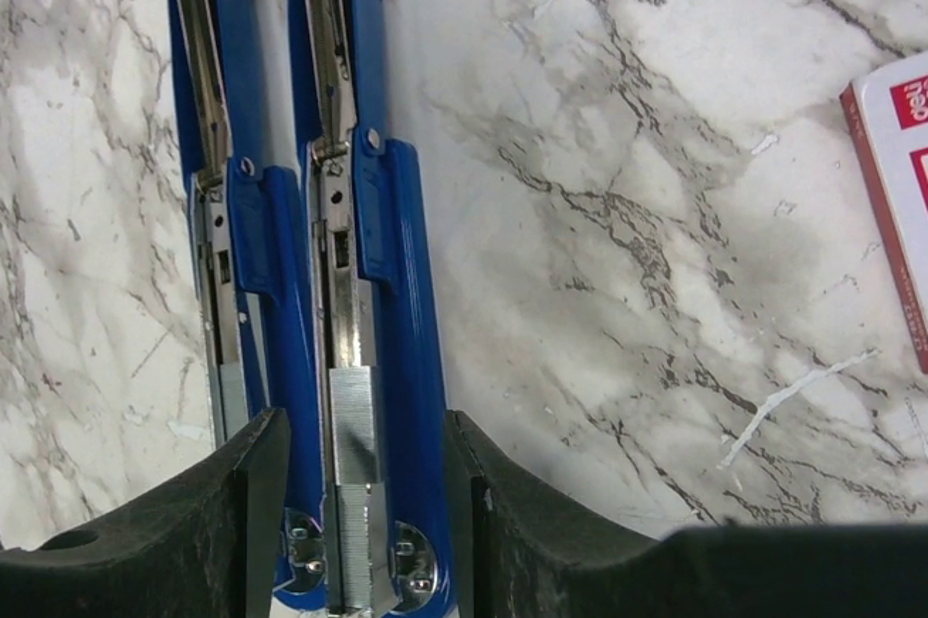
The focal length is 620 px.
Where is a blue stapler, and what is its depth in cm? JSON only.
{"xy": [366, 535], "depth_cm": 16.5}
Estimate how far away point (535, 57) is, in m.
0.181
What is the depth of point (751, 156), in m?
0.155
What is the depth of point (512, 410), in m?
0.181
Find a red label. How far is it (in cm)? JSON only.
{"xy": [923, 98], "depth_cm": 13.1}
